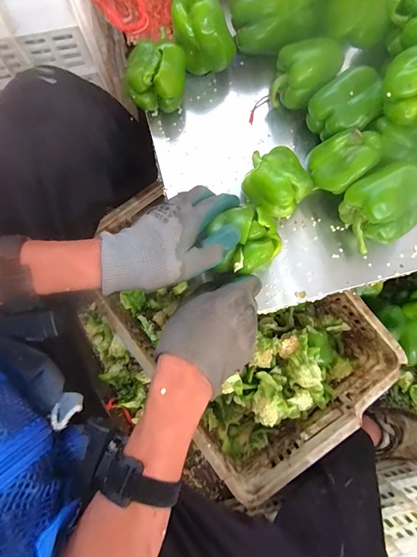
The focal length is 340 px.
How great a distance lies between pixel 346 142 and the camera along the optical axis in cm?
40.8

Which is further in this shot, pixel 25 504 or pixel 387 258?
pixel 387 258

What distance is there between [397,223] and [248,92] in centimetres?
28.8

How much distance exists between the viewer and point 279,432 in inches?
26.17

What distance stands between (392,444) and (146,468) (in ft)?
1.97

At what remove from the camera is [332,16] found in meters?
0.43

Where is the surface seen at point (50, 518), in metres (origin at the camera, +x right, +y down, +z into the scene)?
(-0.127, 0.193, 0.281)

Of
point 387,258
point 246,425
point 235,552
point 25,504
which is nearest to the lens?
point 25,504

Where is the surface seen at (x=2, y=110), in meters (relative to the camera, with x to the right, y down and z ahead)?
(-0.222, -0.181, 0.352)

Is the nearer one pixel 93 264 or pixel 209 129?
pixel 93 264

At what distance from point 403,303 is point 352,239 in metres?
0.35

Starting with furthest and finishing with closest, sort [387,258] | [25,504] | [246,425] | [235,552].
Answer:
[246,425] → [387,258] → [235,552] → [25,504]

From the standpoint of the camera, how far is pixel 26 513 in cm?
27.1

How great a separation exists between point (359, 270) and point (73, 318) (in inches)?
15.19

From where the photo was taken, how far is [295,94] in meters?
0.46

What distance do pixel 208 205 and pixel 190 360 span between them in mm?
172

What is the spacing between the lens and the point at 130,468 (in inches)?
12.28

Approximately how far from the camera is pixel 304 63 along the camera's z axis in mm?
427

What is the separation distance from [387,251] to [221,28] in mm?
366

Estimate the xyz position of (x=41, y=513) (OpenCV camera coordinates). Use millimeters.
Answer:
(-134, 188, 279)

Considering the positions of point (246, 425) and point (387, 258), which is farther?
point (246, 425)

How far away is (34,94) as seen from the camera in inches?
13.56

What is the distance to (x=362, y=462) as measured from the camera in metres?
0.64
